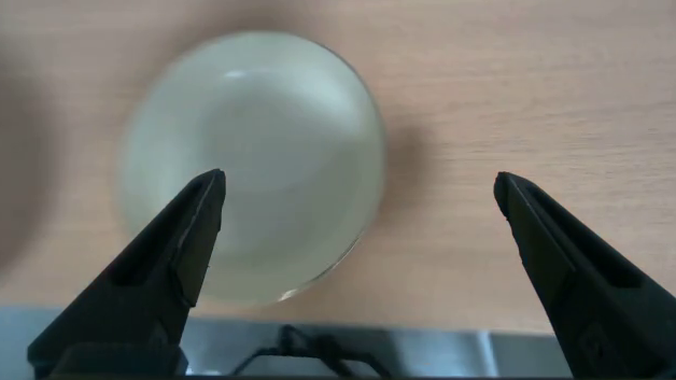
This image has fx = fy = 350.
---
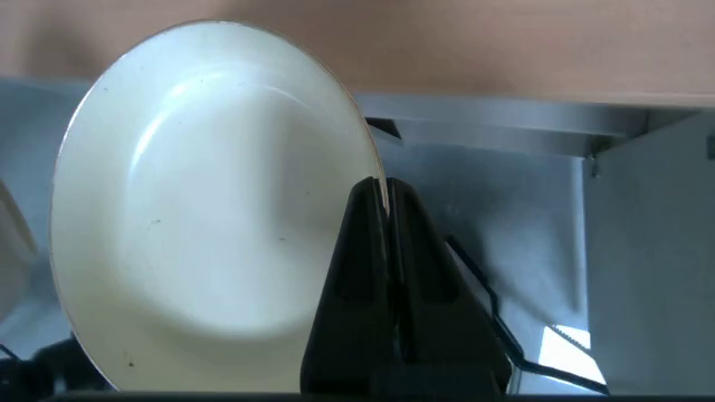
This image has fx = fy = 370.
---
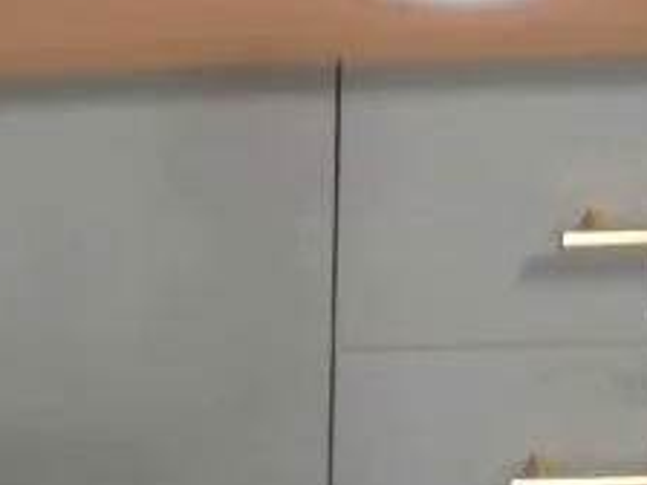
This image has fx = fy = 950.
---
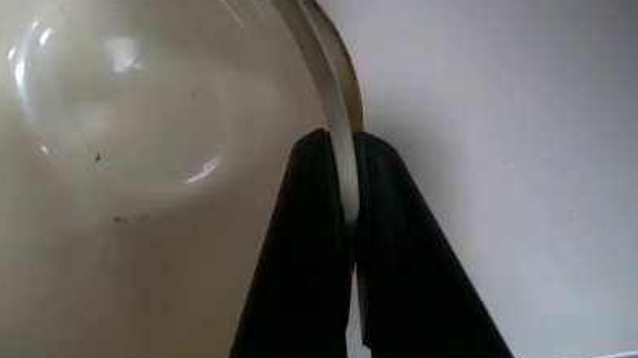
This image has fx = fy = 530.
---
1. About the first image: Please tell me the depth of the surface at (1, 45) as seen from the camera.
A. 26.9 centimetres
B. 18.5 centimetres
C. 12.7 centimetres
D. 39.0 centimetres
A
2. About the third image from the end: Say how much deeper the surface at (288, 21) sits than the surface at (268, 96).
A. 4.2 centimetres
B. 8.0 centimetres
B
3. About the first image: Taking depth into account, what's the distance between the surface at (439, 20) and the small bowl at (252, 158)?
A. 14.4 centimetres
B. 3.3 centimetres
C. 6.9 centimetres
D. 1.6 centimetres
A
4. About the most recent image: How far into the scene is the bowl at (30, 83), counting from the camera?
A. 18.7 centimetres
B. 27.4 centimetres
A
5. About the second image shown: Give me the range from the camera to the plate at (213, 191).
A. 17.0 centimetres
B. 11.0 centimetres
A
